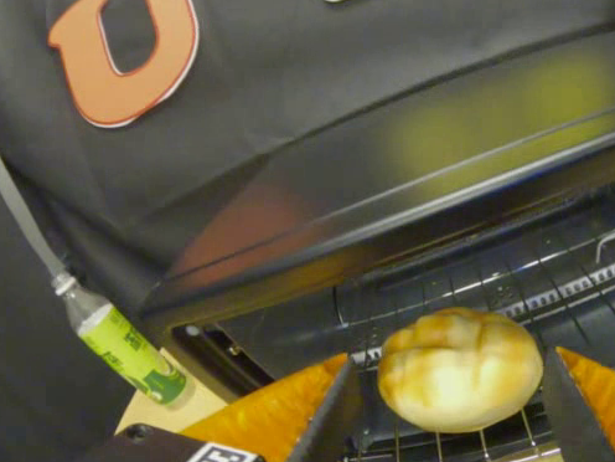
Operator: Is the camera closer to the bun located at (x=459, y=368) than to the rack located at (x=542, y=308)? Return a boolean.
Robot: True
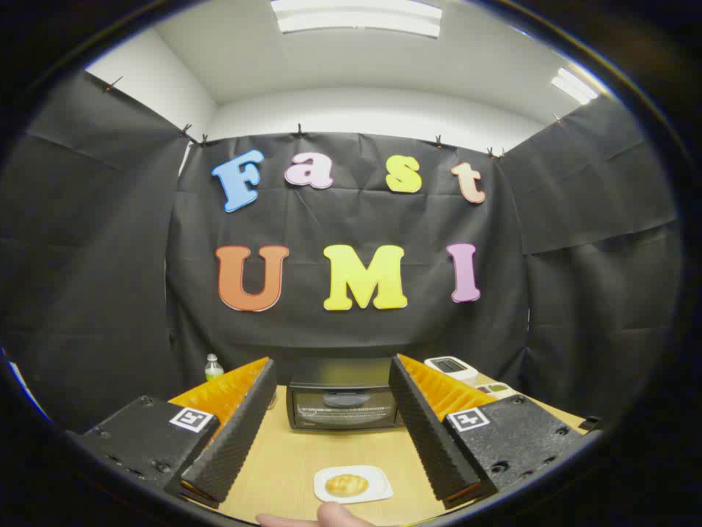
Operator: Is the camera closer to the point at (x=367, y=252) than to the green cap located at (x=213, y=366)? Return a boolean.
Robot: False
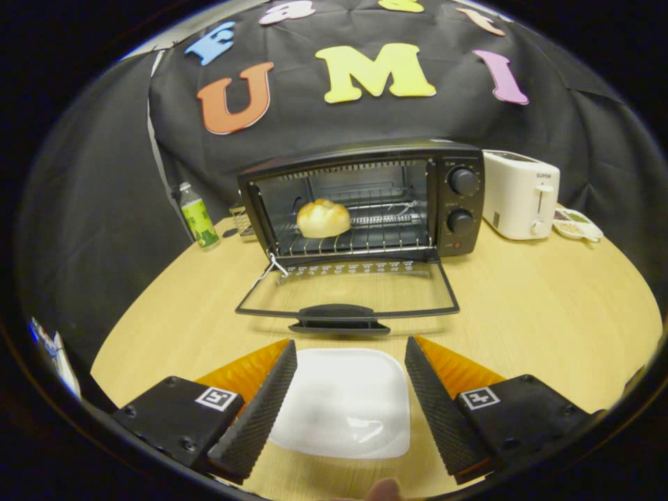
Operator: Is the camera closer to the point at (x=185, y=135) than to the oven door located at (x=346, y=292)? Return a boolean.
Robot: False
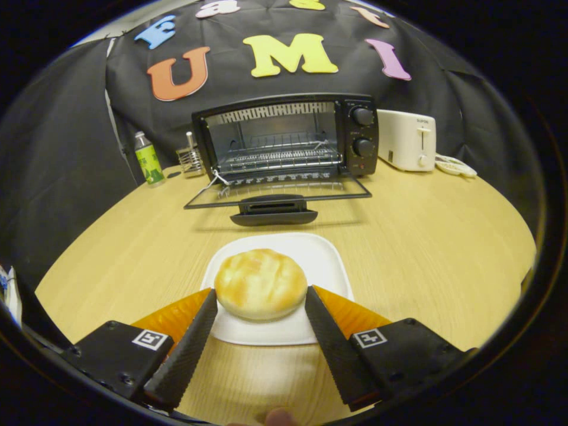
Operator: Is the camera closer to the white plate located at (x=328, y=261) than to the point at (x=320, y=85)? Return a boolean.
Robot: True
